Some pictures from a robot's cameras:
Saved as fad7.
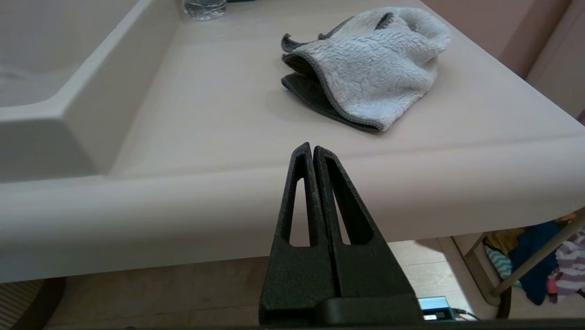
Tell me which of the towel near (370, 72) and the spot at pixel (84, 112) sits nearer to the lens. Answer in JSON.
{"answer": "spot at pixel (84, 112)"}
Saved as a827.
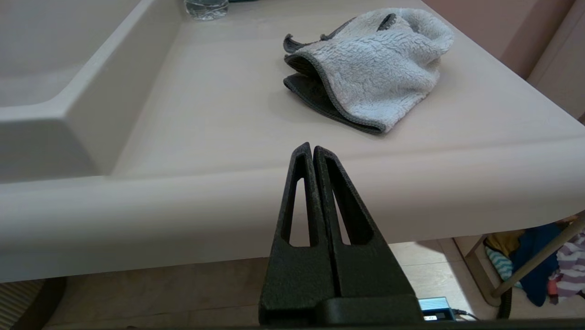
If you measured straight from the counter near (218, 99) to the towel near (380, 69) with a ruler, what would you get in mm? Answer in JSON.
{"answer_mm": 152}
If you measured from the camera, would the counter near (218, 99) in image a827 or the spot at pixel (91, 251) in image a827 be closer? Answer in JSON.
{"answer": "spot at pixel (91, 251) in image a827"}
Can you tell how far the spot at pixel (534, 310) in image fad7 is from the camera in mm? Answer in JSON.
{"answer_mm": 832}
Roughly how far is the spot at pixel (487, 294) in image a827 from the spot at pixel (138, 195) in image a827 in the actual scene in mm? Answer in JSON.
{"answer_mm": 1034}
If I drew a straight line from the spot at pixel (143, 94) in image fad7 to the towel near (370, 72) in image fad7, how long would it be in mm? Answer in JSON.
{"answer_mm": 219}
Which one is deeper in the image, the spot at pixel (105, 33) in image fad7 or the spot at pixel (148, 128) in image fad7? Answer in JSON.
{"answer": "spot at pixel (105, 33) in image fad7"}
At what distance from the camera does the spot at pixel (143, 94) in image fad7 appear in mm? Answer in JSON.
{"answer_mm": 293}
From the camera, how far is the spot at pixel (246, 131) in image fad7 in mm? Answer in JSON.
{"answer_mm": 252}
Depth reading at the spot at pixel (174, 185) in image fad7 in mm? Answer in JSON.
{"answer_mm": 208}
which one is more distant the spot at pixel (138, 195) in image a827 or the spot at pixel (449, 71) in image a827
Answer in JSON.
{"answer": "spot at pixel (449, 71) in image a827"}
